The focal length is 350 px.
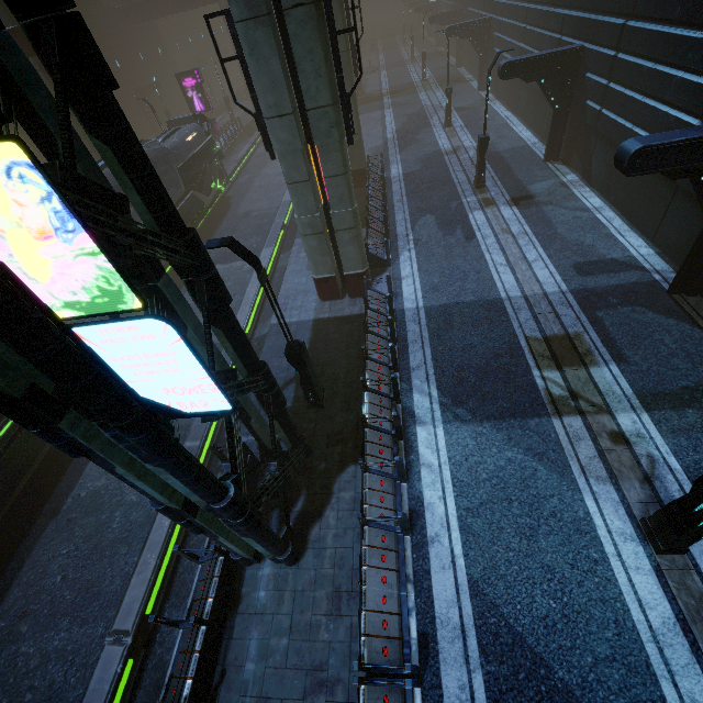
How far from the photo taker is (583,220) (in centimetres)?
1516

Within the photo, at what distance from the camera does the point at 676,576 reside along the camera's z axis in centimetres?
664

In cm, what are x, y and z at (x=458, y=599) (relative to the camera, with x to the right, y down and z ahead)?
(214, 494, 702)

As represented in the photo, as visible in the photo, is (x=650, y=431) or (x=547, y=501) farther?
(x=650, y=431)

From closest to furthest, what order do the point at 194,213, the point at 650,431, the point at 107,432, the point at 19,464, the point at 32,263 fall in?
the point at 32,263, the point at 107,432, the point at 650,431, the point at 19,464, the point at 194,213

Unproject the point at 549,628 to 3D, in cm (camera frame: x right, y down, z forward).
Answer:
(365, 511, 648)

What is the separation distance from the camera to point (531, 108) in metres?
23.0

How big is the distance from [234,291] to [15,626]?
14046 millimetres

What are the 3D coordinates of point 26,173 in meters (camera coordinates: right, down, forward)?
(-1.83, -1.00, 1.98)

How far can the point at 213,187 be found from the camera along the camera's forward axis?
25.3 metres

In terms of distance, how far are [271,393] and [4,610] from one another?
9953 mm

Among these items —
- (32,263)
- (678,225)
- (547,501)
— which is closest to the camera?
(32,263)

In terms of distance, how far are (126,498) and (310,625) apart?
296 inches

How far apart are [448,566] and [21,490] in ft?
45.9

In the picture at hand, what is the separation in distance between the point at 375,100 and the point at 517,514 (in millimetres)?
41552

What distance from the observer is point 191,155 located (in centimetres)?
2208

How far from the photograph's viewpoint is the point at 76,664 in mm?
8359

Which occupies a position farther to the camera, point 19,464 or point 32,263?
point 19,464

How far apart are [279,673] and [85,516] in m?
8.20

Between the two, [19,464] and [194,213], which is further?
[194,213]

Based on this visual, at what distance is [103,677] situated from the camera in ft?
24.6

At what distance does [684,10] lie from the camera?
10906mm

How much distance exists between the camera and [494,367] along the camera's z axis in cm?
1071
